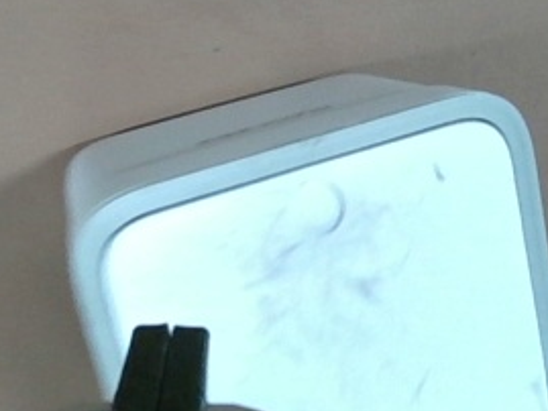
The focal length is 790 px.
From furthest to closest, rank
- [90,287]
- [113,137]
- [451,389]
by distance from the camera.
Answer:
1. [113,137]
2. [451,389]
3. [90,287]

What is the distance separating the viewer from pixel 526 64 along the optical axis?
1.256 feet

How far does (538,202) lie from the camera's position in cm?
26.0

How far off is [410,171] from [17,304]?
7.30 inches

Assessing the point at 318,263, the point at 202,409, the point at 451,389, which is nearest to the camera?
the point at 202,409

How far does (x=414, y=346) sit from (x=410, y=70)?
150mm

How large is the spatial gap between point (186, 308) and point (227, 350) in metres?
0.02

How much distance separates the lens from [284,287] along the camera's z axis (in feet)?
0.80

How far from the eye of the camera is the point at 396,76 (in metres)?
0.36

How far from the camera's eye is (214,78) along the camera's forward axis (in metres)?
0.34

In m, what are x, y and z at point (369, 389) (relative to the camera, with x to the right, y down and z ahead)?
(0.030, 0.058, 0.261)

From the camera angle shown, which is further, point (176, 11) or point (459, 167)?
point (176, 11)

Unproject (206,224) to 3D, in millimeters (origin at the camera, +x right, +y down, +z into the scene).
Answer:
(-20, 5, 231)

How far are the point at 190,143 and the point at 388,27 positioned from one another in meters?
0.13

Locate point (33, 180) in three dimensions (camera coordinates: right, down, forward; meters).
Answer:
(-0.101, -0.011, 0.327)

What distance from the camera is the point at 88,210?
23.0 centimetres

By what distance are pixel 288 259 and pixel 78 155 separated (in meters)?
0.12

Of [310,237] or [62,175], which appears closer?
[310,237]

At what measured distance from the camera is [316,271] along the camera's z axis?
24.6 cm

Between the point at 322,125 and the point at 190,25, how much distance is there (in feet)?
0.35

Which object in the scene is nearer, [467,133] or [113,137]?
[467,133]

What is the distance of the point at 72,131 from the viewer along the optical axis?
12.83 inches

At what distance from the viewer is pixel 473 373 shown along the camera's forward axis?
270 mm
